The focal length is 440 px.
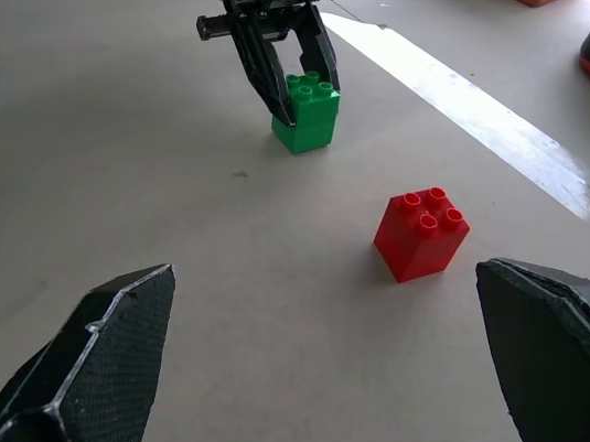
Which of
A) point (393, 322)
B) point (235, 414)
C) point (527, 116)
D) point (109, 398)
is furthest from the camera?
point (527, 116)

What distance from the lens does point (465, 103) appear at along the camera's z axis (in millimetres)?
346

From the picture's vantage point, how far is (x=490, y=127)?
0.326 metres

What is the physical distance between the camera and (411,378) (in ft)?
0.624

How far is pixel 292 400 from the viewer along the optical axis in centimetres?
18.0

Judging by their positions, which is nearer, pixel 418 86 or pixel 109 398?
pixel 109 398

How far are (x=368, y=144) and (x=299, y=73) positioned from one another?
0.331ft

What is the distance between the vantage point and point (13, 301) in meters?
0.198

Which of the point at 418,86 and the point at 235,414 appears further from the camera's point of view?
the point at 418,86

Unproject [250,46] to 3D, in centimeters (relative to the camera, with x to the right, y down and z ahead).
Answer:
(-2.7, -10.6, 26.5)

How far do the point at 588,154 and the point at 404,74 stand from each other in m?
0.152

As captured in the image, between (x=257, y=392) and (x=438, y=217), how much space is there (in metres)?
0.119

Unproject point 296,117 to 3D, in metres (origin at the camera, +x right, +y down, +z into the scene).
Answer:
(0.001, -0.064, 0.268)

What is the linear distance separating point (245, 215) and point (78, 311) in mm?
177

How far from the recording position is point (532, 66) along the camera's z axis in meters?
0.394

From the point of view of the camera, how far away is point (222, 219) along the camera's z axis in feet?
0.797

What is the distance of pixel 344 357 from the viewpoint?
0.640 ft

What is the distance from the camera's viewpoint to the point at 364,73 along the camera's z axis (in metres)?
0.364

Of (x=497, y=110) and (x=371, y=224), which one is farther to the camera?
(x=497, y=110)

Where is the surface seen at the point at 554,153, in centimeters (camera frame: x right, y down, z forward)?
(18.4, -4.8, 30.9)

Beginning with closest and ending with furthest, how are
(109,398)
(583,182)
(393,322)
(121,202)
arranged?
(109,398) → (393,322) → (121,202) → (583,182)

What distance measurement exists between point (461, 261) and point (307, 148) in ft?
0.393

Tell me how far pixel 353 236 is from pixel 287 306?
59mm
